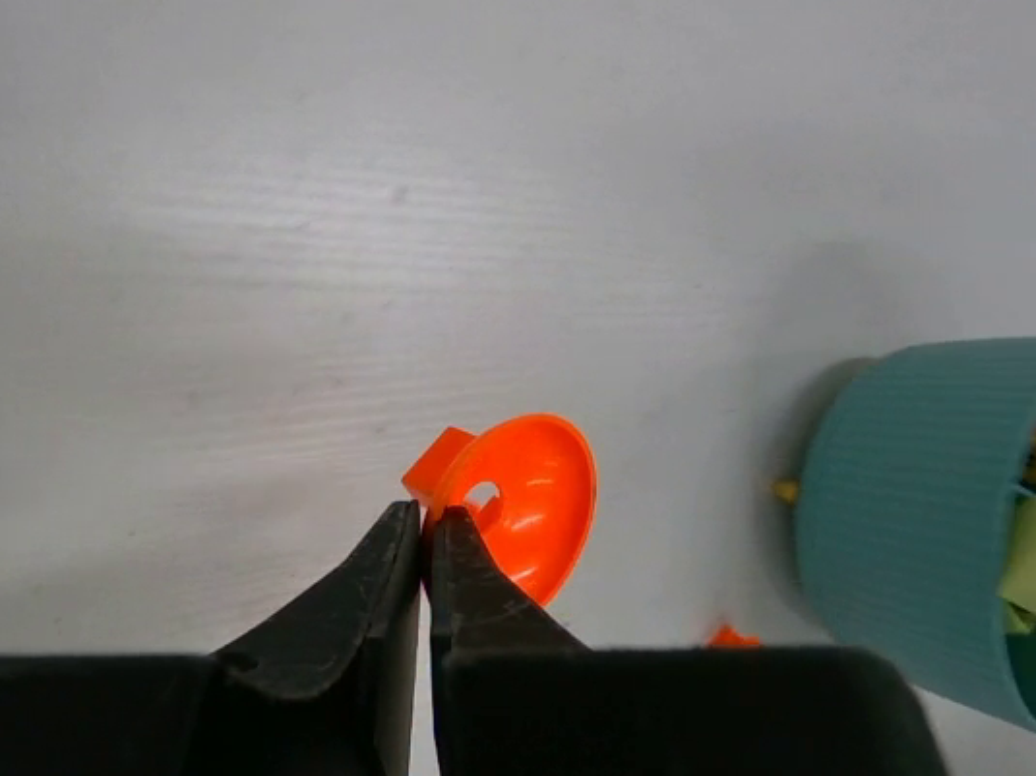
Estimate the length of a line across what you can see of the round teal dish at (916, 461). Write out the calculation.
Physical size ≈ 13.0 cm
Edges: (932, 345), (932, 689)
Apparent size = 689 - 345 = 344 px
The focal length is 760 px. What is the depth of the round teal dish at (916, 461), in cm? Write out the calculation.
Depth = focal length * physical size / apparent size = 760 * 13.0 / 344 = 28.7 cm
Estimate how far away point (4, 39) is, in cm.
18.4
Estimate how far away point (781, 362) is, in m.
0.318
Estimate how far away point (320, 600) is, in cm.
9.5
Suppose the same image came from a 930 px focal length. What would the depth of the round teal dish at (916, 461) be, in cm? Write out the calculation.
Depth = focal length * physical size / apparent size = 930 * 13.0 / 344 = 35.1 cm
